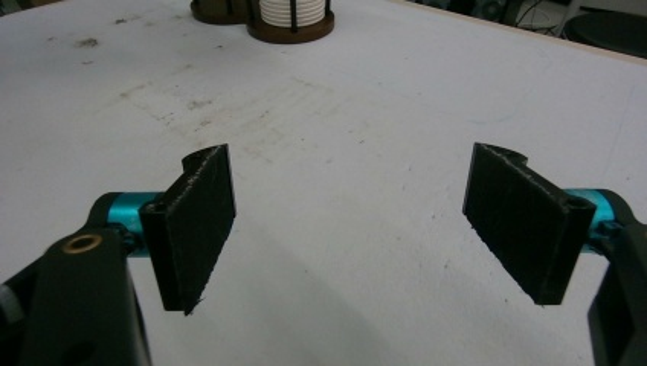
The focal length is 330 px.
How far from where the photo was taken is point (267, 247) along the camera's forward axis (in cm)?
18.6

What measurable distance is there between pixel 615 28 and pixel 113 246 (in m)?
1.28

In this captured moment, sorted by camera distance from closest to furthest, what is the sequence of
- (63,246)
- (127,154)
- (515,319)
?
(63,246)
(515,319)
(127,154)

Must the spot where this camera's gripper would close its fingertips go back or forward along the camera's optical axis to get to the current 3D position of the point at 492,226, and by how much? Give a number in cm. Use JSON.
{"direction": "back", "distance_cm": 1.8}

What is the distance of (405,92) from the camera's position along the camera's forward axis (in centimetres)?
29.7

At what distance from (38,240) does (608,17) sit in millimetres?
1360

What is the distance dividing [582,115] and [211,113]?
0.31 meters

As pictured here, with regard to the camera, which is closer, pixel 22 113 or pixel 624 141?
pixel 624 141

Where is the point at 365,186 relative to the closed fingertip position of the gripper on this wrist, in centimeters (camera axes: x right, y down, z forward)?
(1.9, -0.4, 10.5)

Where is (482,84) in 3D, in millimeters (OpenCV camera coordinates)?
(148, -90, 305)

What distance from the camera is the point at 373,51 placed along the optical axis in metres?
0.35

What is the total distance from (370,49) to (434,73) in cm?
7.9

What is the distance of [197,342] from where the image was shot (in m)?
0.15

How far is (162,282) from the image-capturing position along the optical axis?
7.3 cm

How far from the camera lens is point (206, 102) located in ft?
0.95

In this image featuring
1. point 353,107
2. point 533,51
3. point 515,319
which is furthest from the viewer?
point 533,51

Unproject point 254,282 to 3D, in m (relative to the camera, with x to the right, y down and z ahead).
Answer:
(-0.036, 0.052, 0.171)

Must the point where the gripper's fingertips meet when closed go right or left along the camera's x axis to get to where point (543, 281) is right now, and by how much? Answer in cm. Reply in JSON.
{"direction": "right", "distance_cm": 4.2}

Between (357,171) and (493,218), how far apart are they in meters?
0.14

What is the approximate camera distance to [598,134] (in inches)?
9.94

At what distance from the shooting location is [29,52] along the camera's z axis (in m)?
0.36

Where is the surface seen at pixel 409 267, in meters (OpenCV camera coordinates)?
(0.046, 0.045, 0.176)

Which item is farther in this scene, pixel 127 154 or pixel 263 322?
pixel 127 154

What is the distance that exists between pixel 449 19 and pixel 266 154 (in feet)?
1.06

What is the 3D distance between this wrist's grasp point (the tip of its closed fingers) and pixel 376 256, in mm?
79

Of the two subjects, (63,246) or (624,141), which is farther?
(624,141)

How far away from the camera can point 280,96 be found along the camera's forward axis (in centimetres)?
29.4
